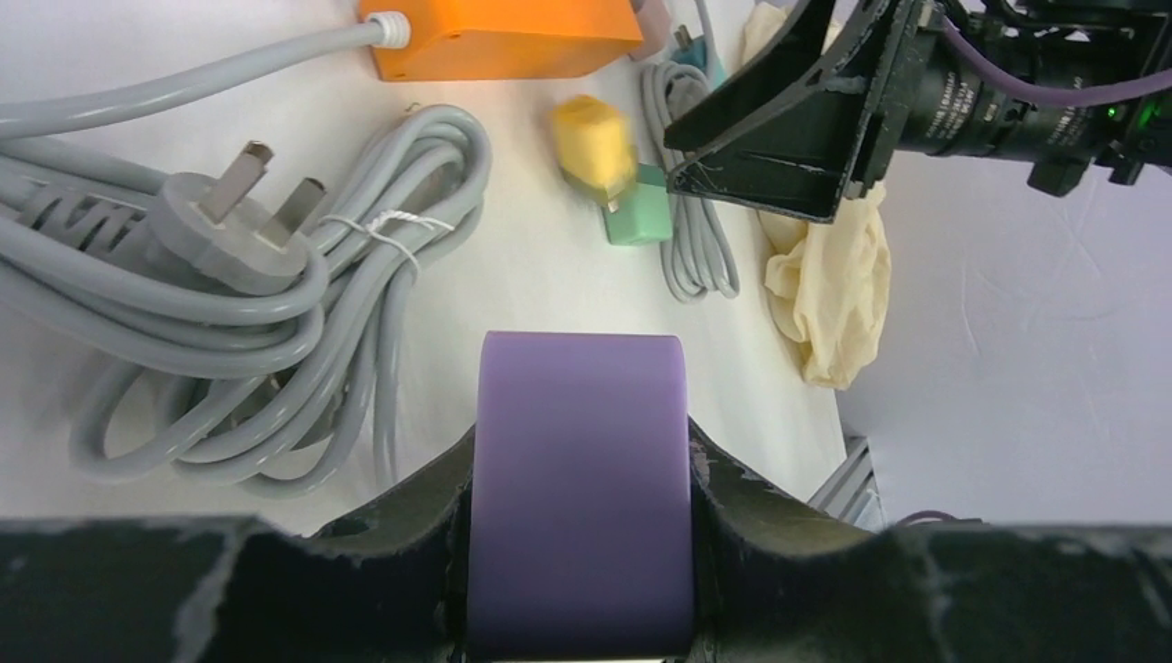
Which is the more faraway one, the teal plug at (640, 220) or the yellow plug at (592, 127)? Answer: The teal plug.
